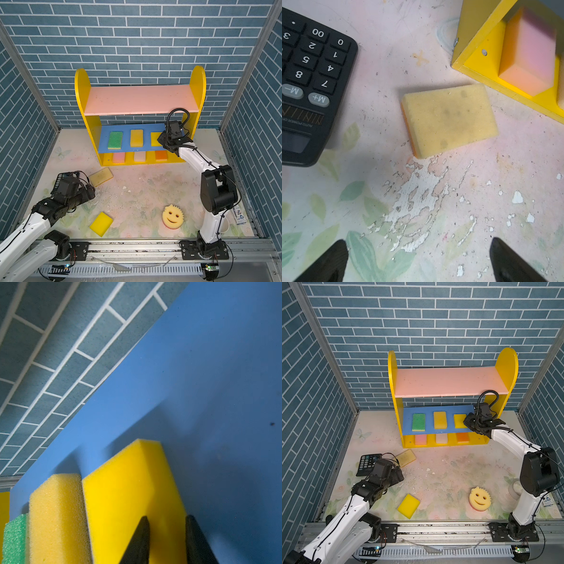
can u tell if the blue board at (254, 381) is left or right of gripper

right

Gripper-to-bright yellow sponge at (127, 490) alignment offset, please. In cm, please.

2.3 cm to the left, then 0.9 cm up

if the hand moves 8 cm straight ahead, does it still fall short of the blue board at (254, 381)

no

If we only count the gripper's forward direction, how far is the bright yellow sponge at (127, 490) from the fingertips? In cm, please.

1.6 cm

